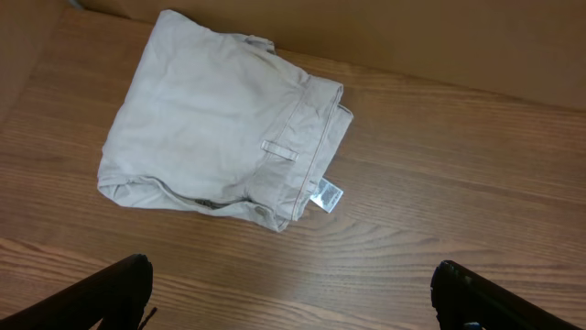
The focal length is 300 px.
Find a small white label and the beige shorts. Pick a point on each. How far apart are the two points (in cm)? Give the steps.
Small white label: pixel (326, 196), depth ≈ 42.8 cm
Beige shorts: pixel (231, 125), depth ≈ 40.4 cm
Offset in the image plane ≈ 16.5 cm
Depth offset = 42.8 − 40.4 = 2.4 cm
Straight-line distance = √(offset in the image plane² + depth offset²) = √(16.5² + 2.4²) = 16.7 cm
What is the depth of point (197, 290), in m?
0.389
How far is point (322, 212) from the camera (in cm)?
42.4
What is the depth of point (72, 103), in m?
0.456
